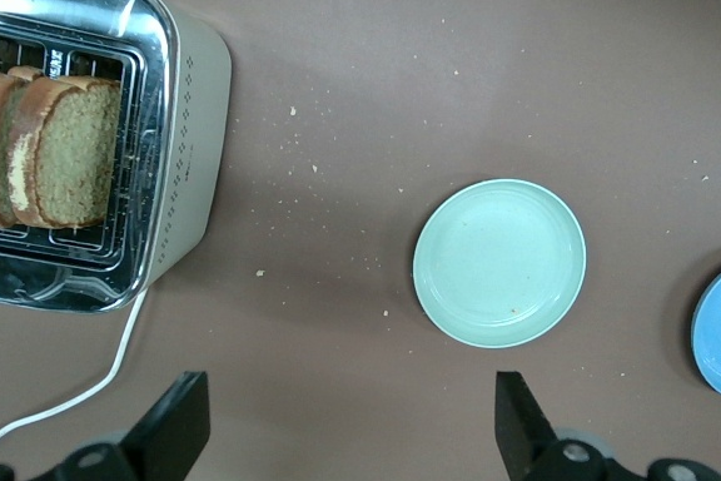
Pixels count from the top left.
If the left and right halves of the photo were swapped, would the toaster near column 68, row 18 end up in the left half? No.
Would the mint-green plate near column 501, row 249 be on the left or right hand side of a person looking over the camera's shoulder? Right.
In a horizontally flipped, selfie-style version of this photo, is the toaster near column 68, row 18 on the left or right? Right.
To approach the mint-green plate near column 501, row 249, should a gripper at the image's centre head left or right in the picture? Right.
Suppose the left side of the image were blacked out. Would the slice near column 61, row 143 be hidden? Yes.
